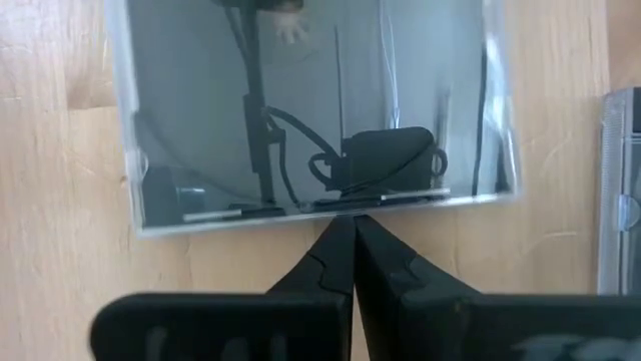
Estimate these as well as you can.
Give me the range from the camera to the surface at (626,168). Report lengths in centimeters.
9.5cm.

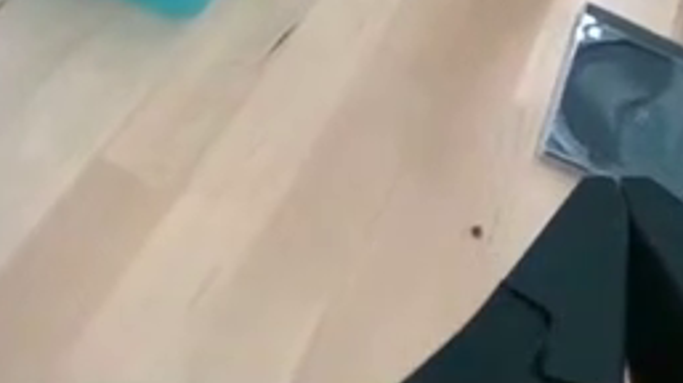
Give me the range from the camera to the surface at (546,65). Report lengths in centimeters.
57.5cm.

